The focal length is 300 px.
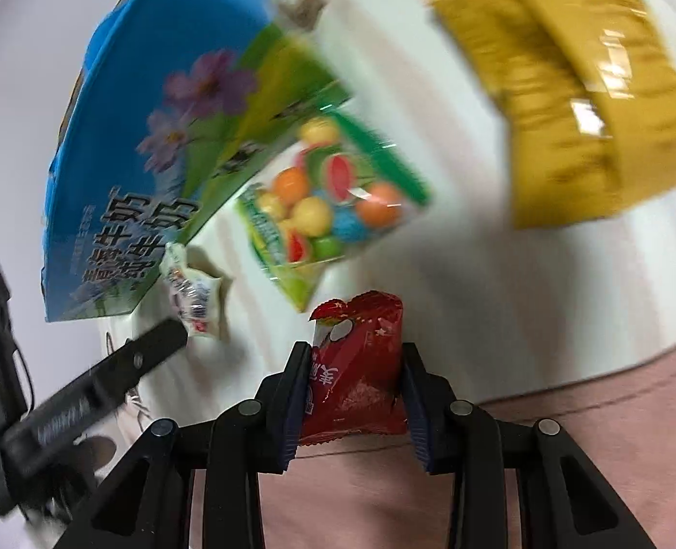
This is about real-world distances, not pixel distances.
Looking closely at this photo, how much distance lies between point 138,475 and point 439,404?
8.9 centimetres

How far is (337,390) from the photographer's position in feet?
0.315

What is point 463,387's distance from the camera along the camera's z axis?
0.108 metres

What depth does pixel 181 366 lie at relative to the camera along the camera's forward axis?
194 millimetres

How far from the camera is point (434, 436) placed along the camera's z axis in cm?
6.6

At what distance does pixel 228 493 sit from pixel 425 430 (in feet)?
0.169

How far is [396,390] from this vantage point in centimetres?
10.0

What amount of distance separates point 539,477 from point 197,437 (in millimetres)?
94

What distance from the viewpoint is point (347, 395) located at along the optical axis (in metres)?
0.097

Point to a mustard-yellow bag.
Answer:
(585, 90)

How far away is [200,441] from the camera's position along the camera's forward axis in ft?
0.225

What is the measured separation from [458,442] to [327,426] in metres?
0.049

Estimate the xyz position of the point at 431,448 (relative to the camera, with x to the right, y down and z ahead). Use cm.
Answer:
(2.3, 4.4, 6.4)

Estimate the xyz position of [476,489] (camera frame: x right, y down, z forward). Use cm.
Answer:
(2.8, 4.6, 4.6)

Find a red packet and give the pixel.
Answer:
(356,372)

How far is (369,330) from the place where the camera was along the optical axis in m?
0.107
